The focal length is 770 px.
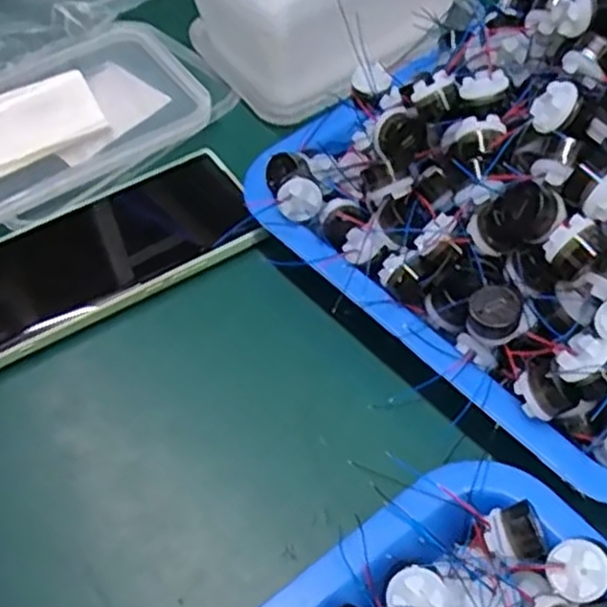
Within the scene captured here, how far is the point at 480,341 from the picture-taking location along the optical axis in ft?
1.052

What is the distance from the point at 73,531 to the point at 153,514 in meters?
0.035

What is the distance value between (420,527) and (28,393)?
0.202 metres

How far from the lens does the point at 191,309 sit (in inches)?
15.60

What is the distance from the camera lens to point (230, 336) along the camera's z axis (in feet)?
1.269

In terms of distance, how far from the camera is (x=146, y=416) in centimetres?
36.5

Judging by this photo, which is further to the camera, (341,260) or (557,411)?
(341,260)

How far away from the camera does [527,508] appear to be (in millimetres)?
277

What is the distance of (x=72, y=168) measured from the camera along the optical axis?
1.453 ft

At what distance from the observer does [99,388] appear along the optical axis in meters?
0.371

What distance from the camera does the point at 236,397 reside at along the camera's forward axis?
36.5 cm

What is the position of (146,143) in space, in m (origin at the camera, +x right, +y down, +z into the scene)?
(-0.091, -0.091, 0.452)

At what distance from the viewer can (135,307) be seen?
1.287 ft

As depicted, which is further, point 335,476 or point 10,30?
point 10,30

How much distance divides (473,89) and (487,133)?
0.035 meters

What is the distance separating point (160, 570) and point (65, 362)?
0.397 ft

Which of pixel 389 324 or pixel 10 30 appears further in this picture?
pixel 10 30

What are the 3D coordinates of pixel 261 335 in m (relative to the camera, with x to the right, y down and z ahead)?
(-0.021, 0.017, 0.383)

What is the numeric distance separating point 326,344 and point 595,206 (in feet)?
0.434

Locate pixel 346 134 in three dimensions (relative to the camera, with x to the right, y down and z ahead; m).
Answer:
(0.023, -0.091, 0.431)

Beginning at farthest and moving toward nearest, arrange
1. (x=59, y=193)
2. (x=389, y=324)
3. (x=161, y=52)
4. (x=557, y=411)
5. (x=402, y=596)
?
1. (x=161, y=52)
2. (x=59, y=193)
3. (x=389, y=324)
4. (x=557, y=411)
5. (x=402, y=596)

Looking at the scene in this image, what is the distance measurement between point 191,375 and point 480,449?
0.143m

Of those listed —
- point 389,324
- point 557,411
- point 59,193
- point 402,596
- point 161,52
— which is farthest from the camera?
point 161,52
